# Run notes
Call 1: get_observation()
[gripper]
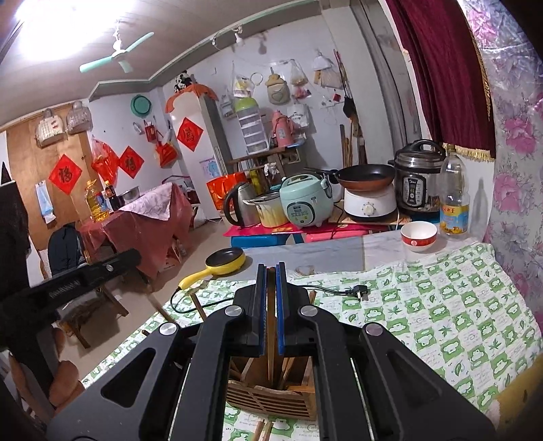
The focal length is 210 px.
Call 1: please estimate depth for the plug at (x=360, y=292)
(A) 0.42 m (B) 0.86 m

(A)

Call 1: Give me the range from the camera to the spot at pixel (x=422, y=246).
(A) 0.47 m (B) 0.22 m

(A)

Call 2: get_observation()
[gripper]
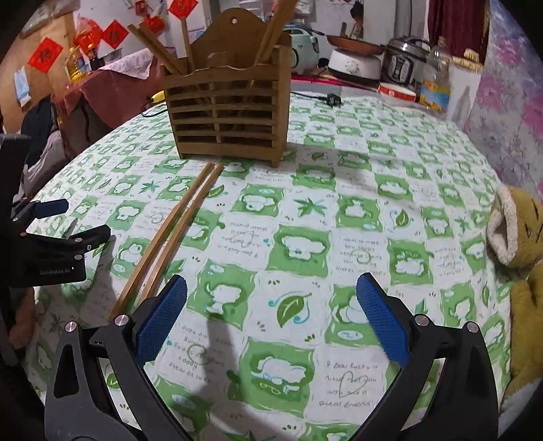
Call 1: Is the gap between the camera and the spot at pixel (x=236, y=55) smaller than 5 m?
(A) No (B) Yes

(B)

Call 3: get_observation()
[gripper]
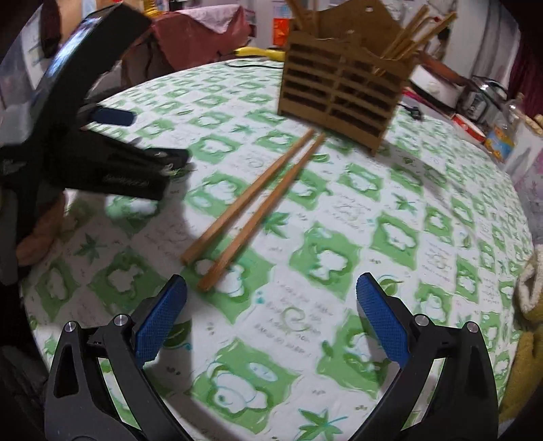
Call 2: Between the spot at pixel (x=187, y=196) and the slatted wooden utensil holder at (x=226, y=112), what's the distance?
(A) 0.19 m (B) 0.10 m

(B)

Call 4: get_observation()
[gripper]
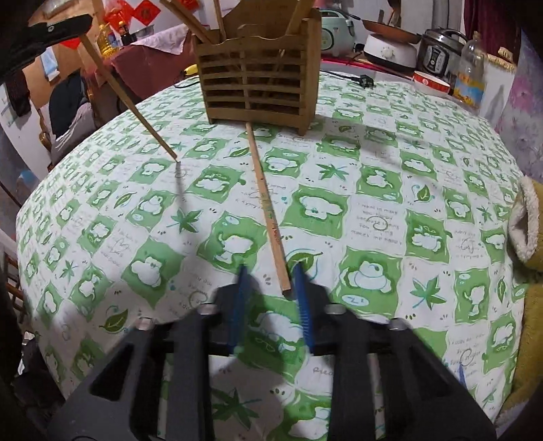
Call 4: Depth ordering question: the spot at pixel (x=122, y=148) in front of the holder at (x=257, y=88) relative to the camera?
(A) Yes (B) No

(B)

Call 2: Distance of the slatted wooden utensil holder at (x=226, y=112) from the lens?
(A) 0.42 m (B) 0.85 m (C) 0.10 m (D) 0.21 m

(D)

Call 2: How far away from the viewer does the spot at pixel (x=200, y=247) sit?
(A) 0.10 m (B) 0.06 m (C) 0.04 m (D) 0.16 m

(D)

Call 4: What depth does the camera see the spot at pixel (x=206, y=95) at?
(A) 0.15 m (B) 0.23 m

(B)

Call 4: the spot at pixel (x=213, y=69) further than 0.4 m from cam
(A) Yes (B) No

(B)

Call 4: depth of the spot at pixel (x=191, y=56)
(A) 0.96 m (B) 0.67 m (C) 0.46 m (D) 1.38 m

(D)

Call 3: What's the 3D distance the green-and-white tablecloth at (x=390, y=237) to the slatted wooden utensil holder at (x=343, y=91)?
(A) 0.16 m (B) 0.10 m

(A)

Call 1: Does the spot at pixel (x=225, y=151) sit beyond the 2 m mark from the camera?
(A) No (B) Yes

(B)

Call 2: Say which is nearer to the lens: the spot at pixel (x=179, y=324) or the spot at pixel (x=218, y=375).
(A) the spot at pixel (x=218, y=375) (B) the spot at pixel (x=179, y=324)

(A)

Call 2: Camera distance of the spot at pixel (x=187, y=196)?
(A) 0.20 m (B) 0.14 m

(A)

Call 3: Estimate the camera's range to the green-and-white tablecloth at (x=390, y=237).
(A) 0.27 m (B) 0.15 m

(B)

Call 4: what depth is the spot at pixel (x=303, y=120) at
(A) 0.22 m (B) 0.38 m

(A)

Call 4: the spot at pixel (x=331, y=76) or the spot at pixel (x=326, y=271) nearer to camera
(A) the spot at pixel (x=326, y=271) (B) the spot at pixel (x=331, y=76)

(A)

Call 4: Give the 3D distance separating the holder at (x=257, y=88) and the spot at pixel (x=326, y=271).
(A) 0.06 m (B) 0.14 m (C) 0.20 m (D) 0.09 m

(C)

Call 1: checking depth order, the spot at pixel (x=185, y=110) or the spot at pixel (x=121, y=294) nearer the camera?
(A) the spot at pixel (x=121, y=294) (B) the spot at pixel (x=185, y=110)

(A)

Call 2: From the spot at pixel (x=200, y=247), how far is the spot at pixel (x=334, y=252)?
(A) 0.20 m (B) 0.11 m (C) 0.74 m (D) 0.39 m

(B)

